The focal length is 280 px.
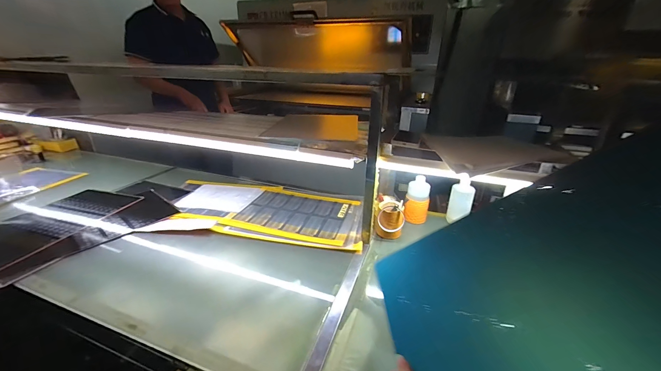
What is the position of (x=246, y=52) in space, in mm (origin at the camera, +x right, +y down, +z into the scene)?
(-687, -1085, 2269)

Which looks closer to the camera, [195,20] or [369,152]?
[369,152]

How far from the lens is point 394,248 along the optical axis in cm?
94.4

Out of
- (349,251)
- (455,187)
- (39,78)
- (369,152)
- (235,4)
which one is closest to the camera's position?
(369,152)

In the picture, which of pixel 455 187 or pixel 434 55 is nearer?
pixel 455 187

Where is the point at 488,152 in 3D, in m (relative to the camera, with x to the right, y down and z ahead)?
(0.780, -0.163, 1.376)

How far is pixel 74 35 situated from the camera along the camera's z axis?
1694 mm

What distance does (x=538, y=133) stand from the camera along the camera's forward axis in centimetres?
151.8

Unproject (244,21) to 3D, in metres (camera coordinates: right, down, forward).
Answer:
(-0.688, -1.317, 2.239)

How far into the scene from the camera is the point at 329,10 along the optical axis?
6.460 ft

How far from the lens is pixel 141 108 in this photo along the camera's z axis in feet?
5.119

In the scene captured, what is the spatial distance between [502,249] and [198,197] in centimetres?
102.9

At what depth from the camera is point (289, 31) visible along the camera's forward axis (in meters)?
2.123

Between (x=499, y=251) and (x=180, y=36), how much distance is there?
175.0cm

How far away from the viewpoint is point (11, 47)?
1515 millimetres

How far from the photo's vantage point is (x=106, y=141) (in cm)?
159.5

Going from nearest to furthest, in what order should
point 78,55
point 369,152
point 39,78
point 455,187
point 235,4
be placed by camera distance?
point 369,152 → point 455,187 → point 39,78 → point 78,55 → point 235,4

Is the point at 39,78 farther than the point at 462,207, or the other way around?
the point at 39,78

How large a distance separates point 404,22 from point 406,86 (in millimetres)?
533

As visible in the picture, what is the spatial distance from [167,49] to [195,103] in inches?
13.87

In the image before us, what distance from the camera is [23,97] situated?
4.761ft

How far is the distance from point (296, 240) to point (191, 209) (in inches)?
17.08

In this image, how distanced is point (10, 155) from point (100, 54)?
2.588 ft
